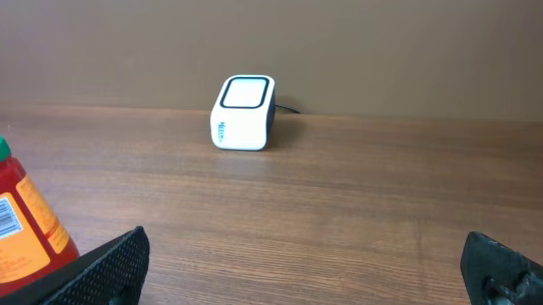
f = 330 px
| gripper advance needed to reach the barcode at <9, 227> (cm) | 11.2 |
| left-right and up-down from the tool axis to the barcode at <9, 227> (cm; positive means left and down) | (21.9, 9.4) |
